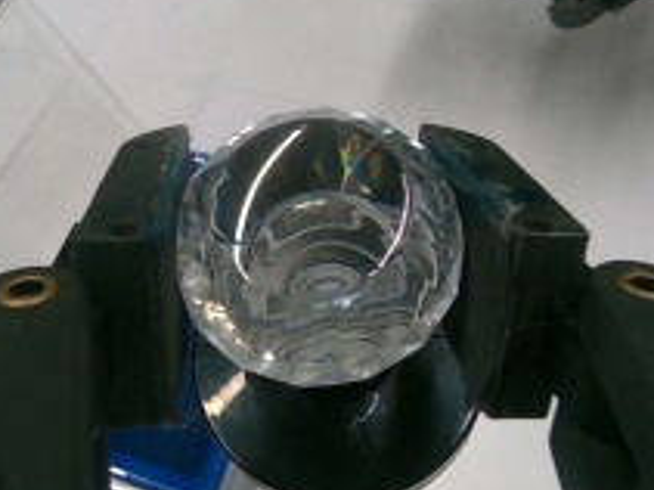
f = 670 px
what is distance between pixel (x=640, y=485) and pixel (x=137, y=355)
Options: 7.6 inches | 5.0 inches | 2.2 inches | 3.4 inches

2.2 inches

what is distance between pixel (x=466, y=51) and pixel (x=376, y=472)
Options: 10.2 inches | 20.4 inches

10.2 inches

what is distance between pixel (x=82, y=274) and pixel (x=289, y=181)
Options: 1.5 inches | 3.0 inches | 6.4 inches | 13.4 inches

1.5 inches

